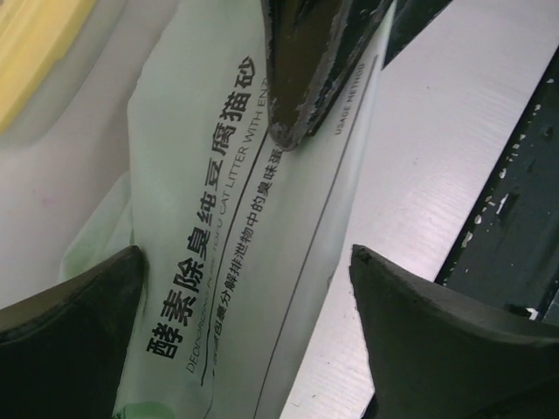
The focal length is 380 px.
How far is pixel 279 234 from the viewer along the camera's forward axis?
0.355 ft

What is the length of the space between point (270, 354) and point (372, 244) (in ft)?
0.53

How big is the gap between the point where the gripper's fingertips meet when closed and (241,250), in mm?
33

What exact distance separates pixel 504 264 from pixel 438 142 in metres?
0.09

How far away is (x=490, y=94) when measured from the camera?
0.26 m

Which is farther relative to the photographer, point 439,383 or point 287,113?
point 287,113

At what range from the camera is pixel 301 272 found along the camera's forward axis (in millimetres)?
101

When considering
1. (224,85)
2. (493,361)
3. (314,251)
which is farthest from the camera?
(224,85)

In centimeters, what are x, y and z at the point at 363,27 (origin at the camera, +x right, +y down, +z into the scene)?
(2.2, -4.7, 9.9)

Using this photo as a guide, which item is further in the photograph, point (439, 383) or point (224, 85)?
point (224, 85)

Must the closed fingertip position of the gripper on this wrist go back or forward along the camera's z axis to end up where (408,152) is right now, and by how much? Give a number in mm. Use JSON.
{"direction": "forward", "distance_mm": 107}

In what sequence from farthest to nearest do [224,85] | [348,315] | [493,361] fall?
1. [348,315]
2. [224,85]
3. [493,361]

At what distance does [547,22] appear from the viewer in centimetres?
26.1

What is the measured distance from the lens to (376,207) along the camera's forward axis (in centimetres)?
25.3

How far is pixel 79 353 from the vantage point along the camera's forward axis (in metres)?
0.09

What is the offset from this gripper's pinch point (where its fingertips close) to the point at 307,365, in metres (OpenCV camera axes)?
(0.031, 0.084, 0.098)

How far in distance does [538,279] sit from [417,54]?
16.5cm

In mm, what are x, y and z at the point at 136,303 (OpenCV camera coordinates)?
(-53, 35, 136)

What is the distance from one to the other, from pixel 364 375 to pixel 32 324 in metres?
0.22

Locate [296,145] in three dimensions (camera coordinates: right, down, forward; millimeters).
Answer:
(5, -18, 108)

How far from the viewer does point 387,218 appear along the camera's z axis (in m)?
0.25

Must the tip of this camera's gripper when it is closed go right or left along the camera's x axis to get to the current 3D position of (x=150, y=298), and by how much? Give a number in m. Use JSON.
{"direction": "left", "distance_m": 0.035}

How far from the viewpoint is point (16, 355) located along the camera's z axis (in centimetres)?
6.4

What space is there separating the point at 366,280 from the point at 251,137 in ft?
0.20

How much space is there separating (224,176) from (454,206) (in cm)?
18.4

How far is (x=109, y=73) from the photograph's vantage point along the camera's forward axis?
10.18 inches
